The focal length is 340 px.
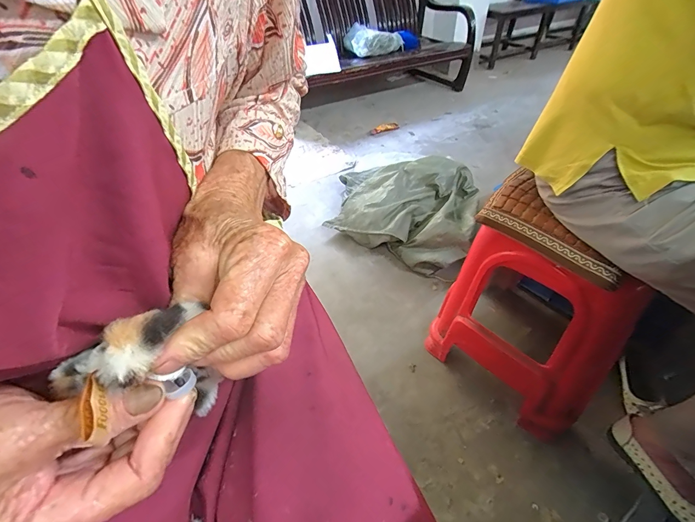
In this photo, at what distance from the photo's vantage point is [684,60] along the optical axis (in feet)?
1.226

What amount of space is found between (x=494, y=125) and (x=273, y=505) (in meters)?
2.536

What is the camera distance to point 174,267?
17.3 cm

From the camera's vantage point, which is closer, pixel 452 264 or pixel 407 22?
pixel 452 264

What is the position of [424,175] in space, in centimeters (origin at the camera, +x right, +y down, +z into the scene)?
(32.0, -35.4, 139.7)

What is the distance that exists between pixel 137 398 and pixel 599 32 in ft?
2.048

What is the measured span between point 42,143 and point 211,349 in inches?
3.98

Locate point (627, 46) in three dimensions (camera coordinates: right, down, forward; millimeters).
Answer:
(351, -270, 422)

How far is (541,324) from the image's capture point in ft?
3.570

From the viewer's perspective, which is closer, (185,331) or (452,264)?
(185,331)

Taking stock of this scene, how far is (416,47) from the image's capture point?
225.4 centimetres

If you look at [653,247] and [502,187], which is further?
[502,187]

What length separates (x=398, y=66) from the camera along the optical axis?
79.59 inches

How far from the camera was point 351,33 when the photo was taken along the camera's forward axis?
210.9cm

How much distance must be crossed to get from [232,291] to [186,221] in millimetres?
64

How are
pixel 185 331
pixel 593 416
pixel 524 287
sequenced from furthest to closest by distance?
pixel 524 287 → pixel 593 416 → pixel 185 331

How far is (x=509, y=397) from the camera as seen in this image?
866mm

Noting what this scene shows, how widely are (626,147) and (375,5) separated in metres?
2.373

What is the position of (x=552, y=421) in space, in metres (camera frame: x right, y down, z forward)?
(0.472, 0.370, 0.775)

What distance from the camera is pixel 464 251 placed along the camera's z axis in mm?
1192

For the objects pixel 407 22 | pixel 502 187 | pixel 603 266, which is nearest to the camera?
pixel 603 266

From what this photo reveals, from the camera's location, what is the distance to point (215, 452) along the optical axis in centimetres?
23.3

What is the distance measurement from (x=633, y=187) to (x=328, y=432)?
51.8 centimetres
